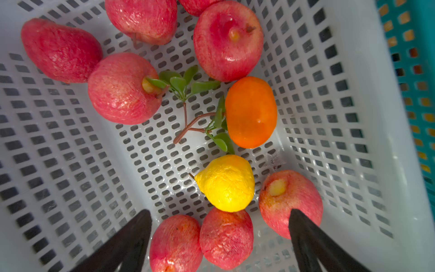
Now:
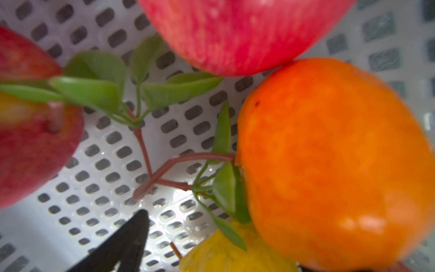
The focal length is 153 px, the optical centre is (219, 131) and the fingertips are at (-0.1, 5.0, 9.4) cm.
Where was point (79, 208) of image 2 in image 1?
[143, 148]
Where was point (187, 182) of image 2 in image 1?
[203, 128]
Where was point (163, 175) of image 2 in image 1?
[192, 125]
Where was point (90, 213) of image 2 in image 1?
[148, 151]
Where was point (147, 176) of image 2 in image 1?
[182, 130]
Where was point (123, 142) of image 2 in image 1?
[173, 112]
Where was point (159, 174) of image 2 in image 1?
[191, 124]
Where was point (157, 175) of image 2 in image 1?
[190, 125]
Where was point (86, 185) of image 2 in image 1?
[149, 135]
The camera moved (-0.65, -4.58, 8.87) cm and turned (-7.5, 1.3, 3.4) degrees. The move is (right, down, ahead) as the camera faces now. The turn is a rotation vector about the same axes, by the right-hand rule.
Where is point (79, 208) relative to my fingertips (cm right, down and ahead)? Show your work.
Same point in image 1: (143, 148)
Lens distortion: small
With the camera's turn undone = (143, 148) rotated by (7.5, -1.3, -3.4) degrees = (140, 133)
Parallax in y = 133 - 208 = -75 px
Pixels from centre = 133 - 131 = 2 px
Depth = (focal length · move down - pixels from centre · move ahead) / parallax = (153 · (-4.58) - 2 · 8.87) / (-75) = (-700.74 - 17.74) / (-75) = -718.48 / (-75) = 9.6 cm
Right of the camera ≈ -8.8 cm
Down from the camera ≈ 4.6 cm
Offset = (right, down, depth) - fingertips = (-8.8, 4.6, 9.6) - (-0.1, 5.0, 9.4) = (-8.7, -0.4, 0.2) cm
Between the fingers? no
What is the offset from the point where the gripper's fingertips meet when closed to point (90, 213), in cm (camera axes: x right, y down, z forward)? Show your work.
Same point in image 1: (148, 151)
Lens distortion: small
With the camera's turn undone = (148, 151) rotated by (7.5, -1.3, -3.4) degrees = (145, 135)
Parallax in y = 135 - 213 = -78 px
Pixels from centre = 135 - 131 = 4 px
Depth = (focal length · move down - pixels from centre · move ahead) / parallax = (153 · (-4.58) - 4 · 8.87) / (-78) = (-700.74 - 35.48) / (-78) = -736.22 / (-78) = 9.4 cm
Right of the camera ≈ -8.0 cm
Down from the camera ≈ 4.8 cm
Offset = (right, down, depth) - fingertips = (-8.0, 4.8, 9.4) - (-0.1, 5.0, 9.4) = (-7.9, -0.2, 0.0) cm
Between the fingers? no
